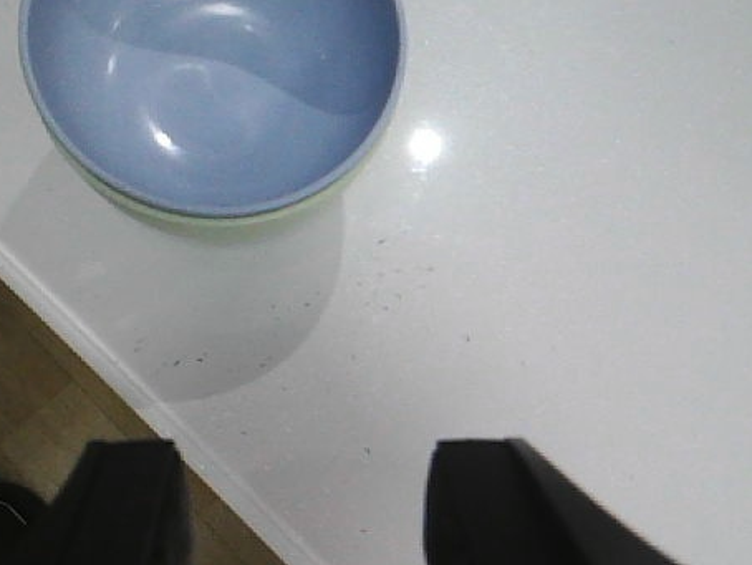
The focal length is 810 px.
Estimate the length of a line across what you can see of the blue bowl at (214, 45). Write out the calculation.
True size ≈ 13.3 cm
Edges: (22, 61), (401, 61)
Size in pixels = 401 - 22 = 379 px
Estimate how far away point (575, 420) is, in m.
0.321
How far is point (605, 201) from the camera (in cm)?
35.7
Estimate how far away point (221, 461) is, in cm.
30.8
